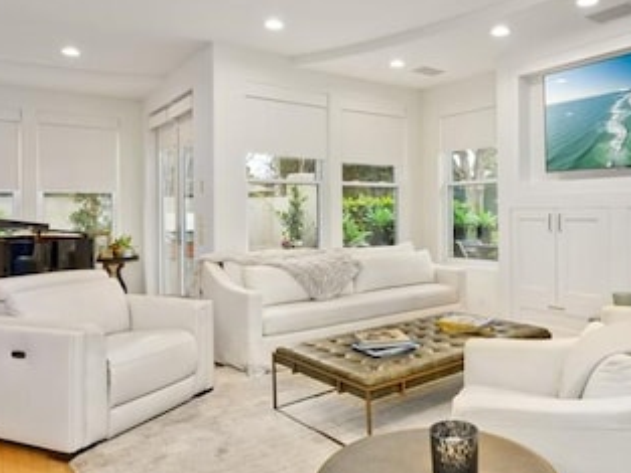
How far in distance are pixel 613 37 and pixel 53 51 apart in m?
5.05

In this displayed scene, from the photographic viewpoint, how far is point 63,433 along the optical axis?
2.92 m

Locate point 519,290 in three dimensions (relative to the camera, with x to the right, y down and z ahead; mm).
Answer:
(1934, 500, 4826)

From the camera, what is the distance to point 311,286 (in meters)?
4.66

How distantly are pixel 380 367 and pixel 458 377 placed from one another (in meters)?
1.09

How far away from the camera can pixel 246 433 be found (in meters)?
3.06

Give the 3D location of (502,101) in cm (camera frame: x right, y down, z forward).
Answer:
(183, -132, 485)

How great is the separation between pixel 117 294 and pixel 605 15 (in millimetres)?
4087

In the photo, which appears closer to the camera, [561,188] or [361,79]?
[561,188]

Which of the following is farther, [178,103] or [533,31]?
[178,103]

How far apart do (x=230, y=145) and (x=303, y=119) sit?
92cm

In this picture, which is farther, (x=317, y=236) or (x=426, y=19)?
(x=317, y=236)

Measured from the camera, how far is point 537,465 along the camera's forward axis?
133 centimetres

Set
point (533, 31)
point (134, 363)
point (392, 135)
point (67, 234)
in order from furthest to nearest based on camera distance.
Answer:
1. point (392, 135)
2. point (67, 234)
3. point (533, 31)
4. point (134, 363)

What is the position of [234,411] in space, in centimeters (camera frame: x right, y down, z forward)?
(-45, 103, 341)

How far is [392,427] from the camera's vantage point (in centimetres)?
299

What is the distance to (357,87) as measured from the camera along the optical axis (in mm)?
5962

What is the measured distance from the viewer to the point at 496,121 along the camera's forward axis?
5.19 meters

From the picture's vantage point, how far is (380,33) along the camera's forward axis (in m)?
4.58

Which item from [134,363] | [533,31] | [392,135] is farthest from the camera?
[392,135]

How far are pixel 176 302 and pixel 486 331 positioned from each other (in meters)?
2.08

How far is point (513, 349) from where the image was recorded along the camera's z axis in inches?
78.9

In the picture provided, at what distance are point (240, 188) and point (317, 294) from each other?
1.29 meters
